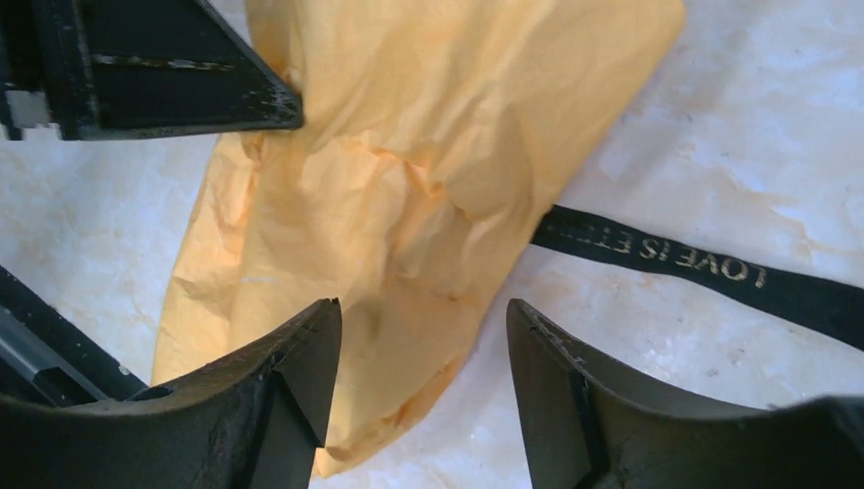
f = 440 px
### Should an alarm that triggers when the black ribbon near (817,303) is right of the gripper in the camera view stay silent?
no

### If the camera pans left, will the black ribbon near (817,303) drift toward the middle of the frame?
no

